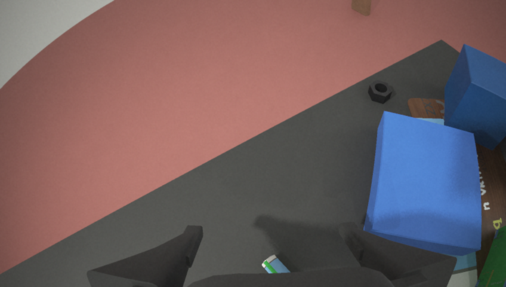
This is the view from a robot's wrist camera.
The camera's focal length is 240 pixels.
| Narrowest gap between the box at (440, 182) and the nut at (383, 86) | 31 mm |
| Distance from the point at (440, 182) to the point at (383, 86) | 108 mm |
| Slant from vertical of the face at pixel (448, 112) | 0 degrees |
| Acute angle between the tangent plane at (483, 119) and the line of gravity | 0 degrees |
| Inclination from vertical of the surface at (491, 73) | 90 degrees |
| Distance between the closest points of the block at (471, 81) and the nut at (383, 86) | 58 mm |
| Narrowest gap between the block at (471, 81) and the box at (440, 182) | 15 mm |
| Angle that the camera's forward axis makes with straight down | 35 degrees |
